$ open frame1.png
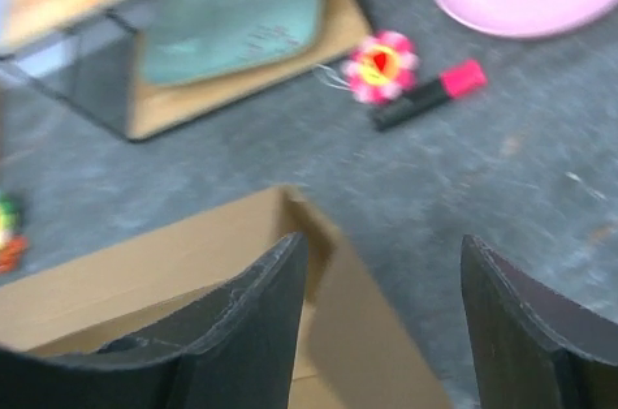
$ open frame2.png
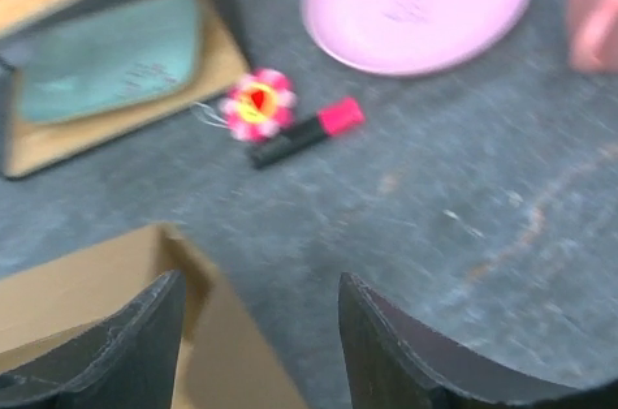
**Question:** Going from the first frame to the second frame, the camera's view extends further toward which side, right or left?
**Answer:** right

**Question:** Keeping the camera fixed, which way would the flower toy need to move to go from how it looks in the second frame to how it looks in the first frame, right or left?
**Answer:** right

